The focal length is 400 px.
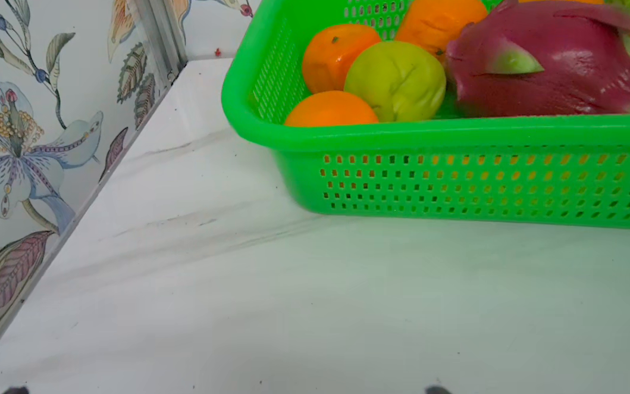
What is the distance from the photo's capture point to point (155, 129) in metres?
0.410

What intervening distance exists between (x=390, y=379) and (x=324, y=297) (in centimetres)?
5.7

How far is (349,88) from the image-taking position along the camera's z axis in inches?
12.90

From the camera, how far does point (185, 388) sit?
22.6 cm

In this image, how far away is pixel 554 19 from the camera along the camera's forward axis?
0.928 feet

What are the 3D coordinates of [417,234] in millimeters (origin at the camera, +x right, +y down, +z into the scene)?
(64, 23, 293)

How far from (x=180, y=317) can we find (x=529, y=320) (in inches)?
7.96

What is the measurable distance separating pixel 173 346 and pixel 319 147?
0.483 ft

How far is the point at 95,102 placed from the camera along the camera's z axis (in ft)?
1.374

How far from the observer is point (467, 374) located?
0.760ft

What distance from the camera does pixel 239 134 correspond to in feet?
0.766

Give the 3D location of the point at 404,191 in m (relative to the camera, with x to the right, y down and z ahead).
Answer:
(0.052, -0.003, 0.269)

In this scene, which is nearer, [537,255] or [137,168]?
[537,255]

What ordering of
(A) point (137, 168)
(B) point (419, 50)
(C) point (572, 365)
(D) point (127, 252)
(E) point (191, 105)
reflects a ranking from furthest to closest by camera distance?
(E) point (191, 105), (A) point (137, 168), (B) point (419, 50), (D) point (127, 252), (C) point (572, 365)

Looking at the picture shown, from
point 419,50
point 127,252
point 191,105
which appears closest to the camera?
point 127,252

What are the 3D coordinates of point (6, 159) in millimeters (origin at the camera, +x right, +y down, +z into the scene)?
(-279, -31, 311)

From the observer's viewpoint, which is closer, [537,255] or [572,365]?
[572,365]

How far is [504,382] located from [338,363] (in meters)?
0.080

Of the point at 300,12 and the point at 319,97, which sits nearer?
the point at 319,97

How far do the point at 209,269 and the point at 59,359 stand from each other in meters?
0.115

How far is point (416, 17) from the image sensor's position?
36.4 centimetres

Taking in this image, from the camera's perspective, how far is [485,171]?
0.247m

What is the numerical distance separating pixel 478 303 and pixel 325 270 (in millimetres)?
88
